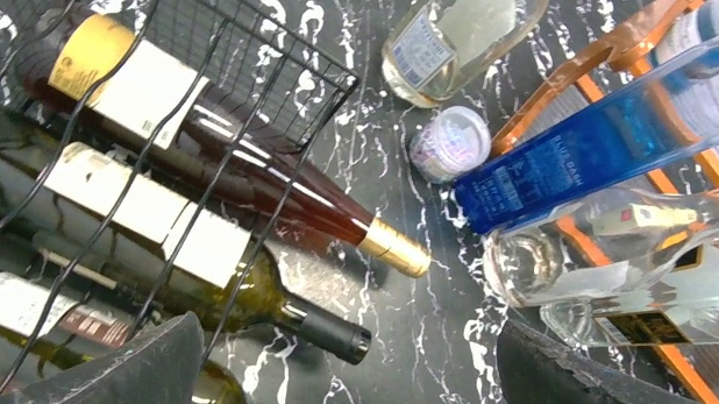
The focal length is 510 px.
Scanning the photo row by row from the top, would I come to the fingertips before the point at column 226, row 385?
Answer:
Yes.
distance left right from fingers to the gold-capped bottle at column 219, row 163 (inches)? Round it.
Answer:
It's 4 inches left.
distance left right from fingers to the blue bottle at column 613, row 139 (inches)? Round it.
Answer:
It's 7 inches right.
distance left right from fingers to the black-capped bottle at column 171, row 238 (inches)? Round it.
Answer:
It's 4 inches left.
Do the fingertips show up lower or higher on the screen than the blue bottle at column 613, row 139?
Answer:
The fingertips are lower in the shot.
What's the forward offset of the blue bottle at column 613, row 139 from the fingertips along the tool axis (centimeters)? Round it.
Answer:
21 centimeters.
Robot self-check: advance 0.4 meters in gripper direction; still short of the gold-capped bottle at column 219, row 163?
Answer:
no
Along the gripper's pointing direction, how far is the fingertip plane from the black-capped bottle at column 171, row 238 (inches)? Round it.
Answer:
Looks like 5 inches.
